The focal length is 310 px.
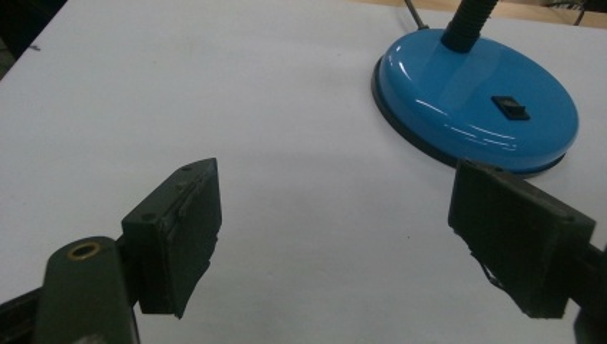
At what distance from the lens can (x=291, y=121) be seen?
0.655 ft

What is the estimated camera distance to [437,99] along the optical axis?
193 mm

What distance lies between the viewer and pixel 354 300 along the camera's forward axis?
0.450 feet

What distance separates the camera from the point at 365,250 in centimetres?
15.2

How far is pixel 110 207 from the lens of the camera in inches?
5.85

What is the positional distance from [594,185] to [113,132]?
29.9cm

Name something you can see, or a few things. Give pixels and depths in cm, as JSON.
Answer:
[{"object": "small black switch", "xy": [513, 111], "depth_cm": 19.1}]

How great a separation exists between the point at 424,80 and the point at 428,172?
0.062 meters

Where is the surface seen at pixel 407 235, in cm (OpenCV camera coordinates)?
(5.3, 3.3, 16.0)

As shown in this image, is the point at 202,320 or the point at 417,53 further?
the point at 417,53

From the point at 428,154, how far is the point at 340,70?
94 mm

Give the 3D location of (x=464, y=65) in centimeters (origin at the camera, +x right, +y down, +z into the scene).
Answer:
(11.5, -7.6, 22.0)

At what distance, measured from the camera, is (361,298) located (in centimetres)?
13.8

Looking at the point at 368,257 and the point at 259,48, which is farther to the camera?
the point at 259,48

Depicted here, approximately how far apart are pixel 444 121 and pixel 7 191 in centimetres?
23.2

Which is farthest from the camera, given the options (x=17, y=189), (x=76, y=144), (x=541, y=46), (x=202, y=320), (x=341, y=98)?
(x=541, y=46)

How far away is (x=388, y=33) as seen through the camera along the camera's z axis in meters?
0.286

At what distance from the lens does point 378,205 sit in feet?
0.555
